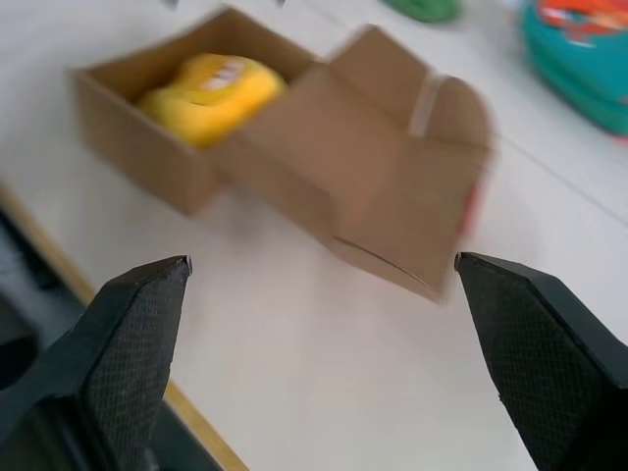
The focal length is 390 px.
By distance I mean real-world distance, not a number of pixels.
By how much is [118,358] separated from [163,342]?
0.064 feet

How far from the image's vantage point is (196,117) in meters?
0.227

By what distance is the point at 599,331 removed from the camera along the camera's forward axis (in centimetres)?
6.1

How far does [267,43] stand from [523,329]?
29.1cm

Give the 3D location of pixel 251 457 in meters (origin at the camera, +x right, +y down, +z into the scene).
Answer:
(-0.027, 0.105, 0.179)

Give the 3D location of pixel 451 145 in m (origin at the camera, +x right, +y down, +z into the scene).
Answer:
(0.110, -0.069, 0.292)

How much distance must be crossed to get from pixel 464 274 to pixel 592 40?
1.796 ft

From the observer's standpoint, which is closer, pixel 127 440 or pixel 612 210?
pixel 127 440

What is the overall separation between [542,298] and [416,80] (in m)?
0.258

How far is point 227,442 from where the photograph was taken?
182 millimetres

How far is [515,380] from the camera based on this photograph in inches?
2.89

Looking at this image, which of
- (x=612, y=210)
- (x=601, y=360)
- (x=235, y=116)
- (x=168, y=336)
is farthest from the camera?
(x=612, y=210)

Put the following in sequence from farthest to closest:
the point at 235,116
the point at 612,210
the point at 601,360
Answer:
the point at 612,210 → the point at 235,116 → the point at 601,360

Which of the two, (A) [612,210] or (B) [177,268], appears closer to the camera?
(B) [177,268]

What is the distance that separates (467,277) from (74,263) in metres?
0.210

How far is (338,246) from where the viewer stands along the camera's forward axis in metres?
0.204

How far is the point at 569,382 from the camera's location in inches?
2.37

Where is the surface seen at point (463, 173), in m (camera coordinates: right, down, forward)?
(0.109, -0.044, 0.268)

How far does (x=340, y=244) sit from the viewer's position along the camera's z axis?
0.663ft

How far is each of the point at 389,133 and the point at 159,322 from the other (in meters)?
0.244

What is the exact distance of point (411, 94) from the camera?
0.292 m

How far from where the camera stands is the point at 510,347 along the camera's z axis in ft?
0.247

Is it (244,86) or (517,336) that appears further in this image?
(244,86)
